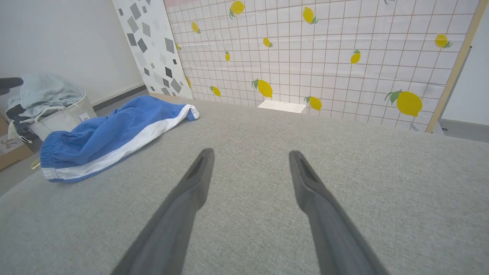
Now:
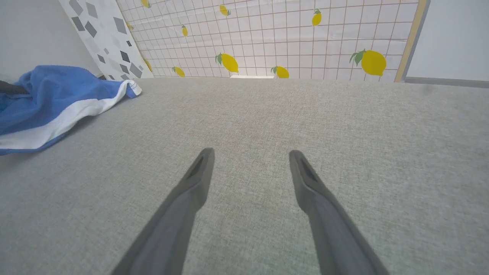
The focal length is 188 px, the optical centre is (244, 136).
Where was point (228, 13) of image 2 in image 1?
[270, 45]
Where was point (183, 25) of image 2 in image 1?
[227, 51]
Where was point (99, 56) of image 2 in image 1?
[145, 69]
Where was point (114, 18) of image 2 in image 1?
[165, 39]
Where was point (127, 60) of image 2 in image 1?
[170, 76]
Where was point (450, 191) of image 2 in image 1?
[486, 248]
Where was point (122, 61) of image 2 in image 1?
[165, 76]
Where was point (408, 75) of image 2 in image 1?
[443, 117]
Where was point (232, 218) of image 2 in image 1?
[302, 247]
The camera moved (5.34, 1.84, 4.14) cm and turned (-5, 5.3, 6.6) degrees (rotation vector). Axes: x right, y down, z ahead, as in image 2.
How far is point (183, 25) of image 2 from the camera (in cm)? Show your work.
Match in image 1: (227, 51)
Lens distortion: small
Corrected for the turn = (227, 51) rotated by (5, -5.3, -6.6) degrees = (197, 33)
Disparity in x = 197 - 183 = 14 px
Pixels from centre = 197 - 244 = -47 px
Depth = (focal length * move right - pixels from centre * move ahead) / disparity = (188 * 5.34 - (-47) * 4.14) / 14 = (1003.92 - (-194.58)) / 14 = 1198.5 / 14 = 85.6 cm
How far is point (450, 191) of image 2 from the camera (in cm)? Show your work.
Match in image 1: (486, 248)
Lens distortion: too large to triangulate
Depth by eye ≈ 12.2 cm
